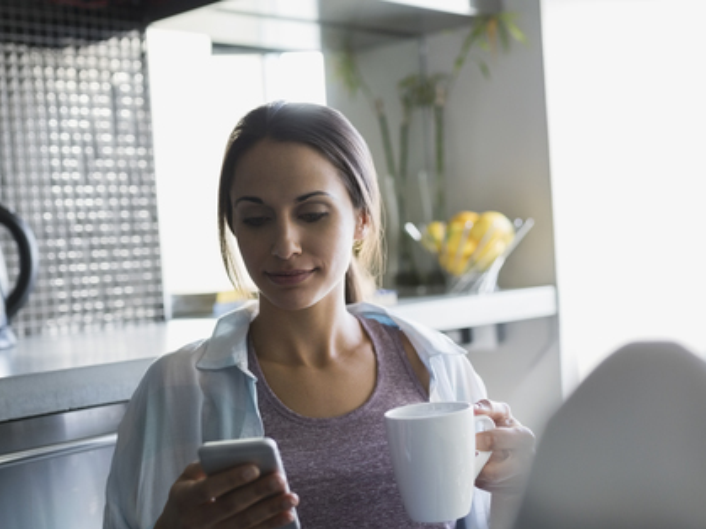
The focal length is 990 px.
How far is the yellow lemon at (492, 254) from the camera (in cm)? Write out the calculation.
Opposite edges: (504, 236), (479, 270)
True span: about 8.4 cm
Apparent span = sqrt((504 - 479)^2 + (270 - 236)^2) = 42 px
Depth = focal length * true span / apparent span = 990 * 8.4 / 42 = 198.0 cm
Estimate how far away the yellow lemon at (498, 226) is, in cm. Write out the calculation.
Opposite edges: (470, 229), (514, 229)
True span: about 8.7 cm
Apparent span = 514 - 470 = 44 px
Depth = focal length * true span / apparent span = 990 * 8.7 / 44 = 195.8 cm
